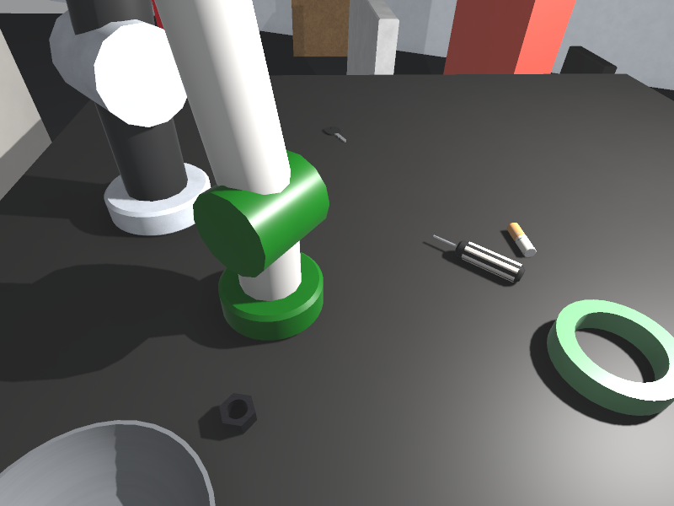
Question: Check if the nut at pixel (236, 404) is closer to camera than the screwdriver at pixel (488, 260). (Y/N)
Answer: Y

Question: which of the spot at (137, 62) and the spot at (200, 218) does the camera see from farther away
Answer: the spot at (137, 62)

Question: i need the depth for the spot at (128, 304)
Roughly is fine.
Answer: 43cm

